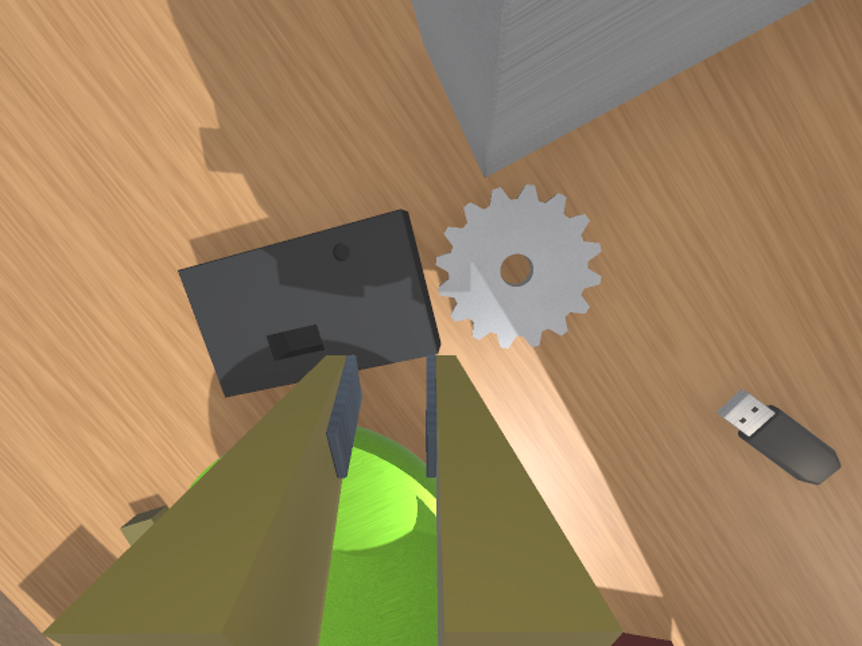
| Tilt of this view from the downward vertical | 14 deg |
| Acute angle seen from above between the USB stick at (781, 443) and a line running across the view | 36 deg |
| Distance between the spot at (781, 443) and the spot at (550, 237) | 0.11m |
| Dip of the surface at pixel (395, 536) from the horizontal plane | 0 deg |
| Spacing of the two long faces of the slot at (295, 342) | 0.01m |
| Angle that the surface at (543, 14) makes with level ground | 90 deg |
